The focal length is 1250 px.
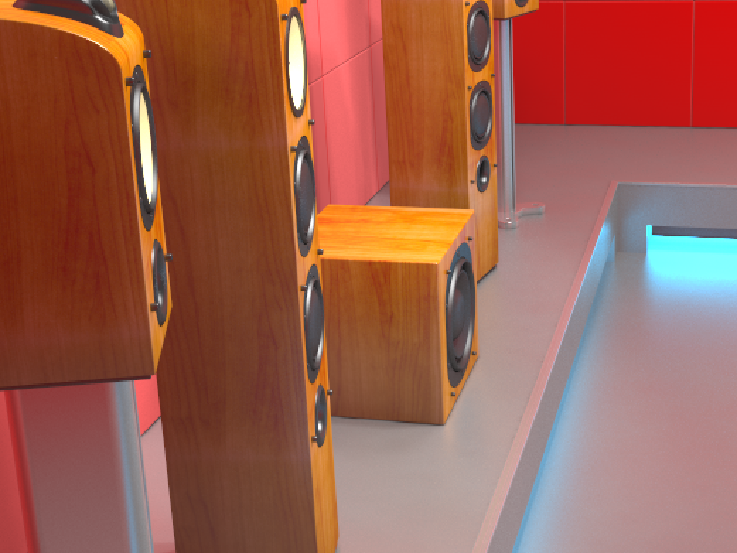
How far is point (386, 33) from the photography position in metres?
3.20

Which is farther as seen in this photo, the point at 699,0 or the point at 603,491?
the point at 699,0

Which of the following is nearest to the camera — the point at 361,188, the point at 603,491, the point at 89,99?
the point at 89,99

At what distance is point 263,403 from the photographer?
6.35 ft

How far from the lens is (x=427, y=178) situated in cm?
329

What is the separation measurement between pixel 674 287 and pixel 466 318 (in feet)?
4.53

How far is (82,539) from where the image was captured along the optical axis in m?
1.53

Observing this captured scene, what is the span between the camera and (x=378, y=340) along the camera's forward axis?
261cm

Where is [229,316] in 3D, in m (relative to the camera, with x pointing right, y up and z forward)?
(-0.21, -0.06, 1.89)

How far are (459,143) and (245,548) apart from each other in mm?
1481

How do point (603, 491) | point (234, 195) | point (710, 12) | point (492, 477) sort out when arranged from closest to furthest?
point (234, 195) < point (492, 477) < point (603, 491) < point (710, 12)

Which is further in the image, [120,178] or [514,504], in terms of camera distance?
[514,504]

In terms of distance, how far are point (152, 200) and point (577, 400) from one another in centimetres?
203

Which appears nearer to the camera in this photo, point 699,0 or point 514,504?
point 514,504

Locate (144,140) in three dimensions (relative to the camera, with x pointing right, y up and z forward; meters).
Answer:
(-0.26, 0.16, 1.46)

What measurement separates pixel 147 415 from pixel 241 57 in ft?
3.77

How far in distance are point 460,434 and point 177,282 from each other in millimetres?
909

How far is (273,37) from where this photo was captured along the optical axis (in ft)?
5.69

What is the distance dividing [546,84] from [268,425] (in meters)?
3.31

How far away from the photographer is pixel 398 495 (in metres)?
2.38

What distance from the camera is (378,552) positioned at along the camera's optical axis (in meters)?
2.21

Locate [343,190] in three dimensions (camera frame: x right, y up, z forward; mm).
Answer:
(-79, 268, 3890)

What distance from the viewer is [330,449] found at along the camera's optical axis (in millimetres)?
2150
